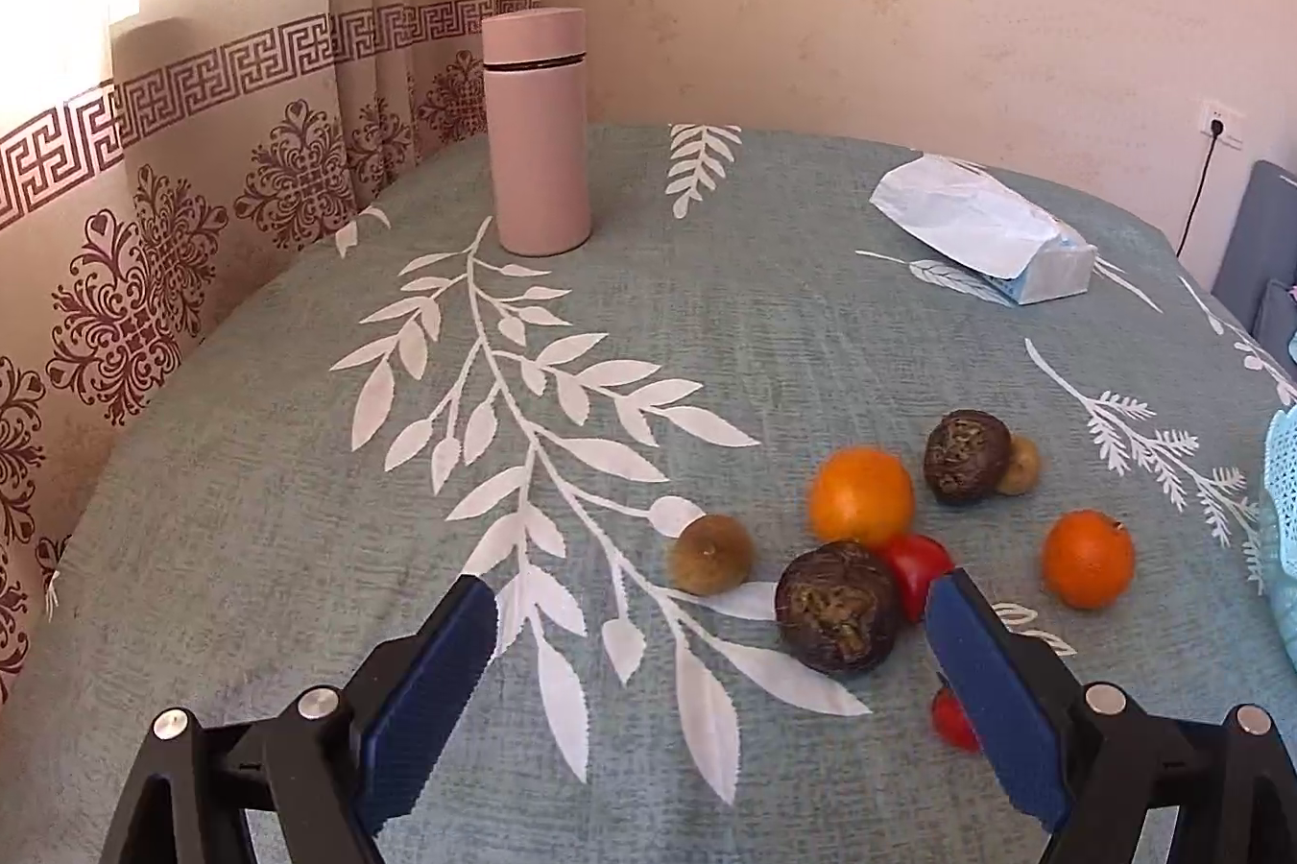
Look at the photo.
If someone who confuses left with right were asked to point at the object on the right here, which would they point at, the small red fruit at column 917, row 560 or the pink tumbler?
the pink tumbler
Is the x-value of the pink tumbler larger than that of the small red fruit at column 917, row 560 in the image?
no
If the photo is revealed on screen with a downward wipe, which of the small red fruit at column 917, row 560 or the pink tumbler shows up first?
the pink tumbler
